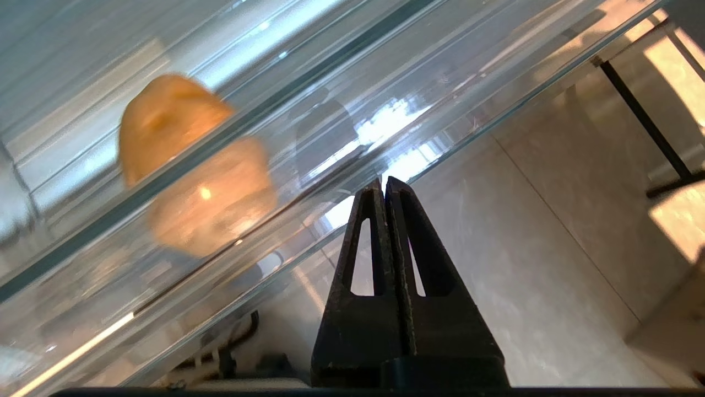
<question>Work out how far the surface at column 601, row 247 is from the camera's viewpoint. Tell me briefly.</question>
<answer>Somewhere near 98.8 centimetres.</answer>
<question>How far would I have to move to get from the surface at column 601, row 247 to the surface at column 577, row 186 in a straight line? Tell me briefly.</question>
<answer>That's roughly 17.9 centimetres.</answer>
<question>What's the range from the camera to the surface at column 475, row 219? Tell me briefly.</question>
<answer>103.7 centimetres.</answer>
<question>distance camera the surface at column 576, row 347
Tell me briefly.</question>
<answer>Close to 95.8 centimetres.</answer>
<question>Estimate how far the surface at column 475, row 219 lies from the surface at column 611, row 197 in the physical scene. Tell me briefly.</question>
<answer>About 38.3 centimetres, straight-line.</answer>
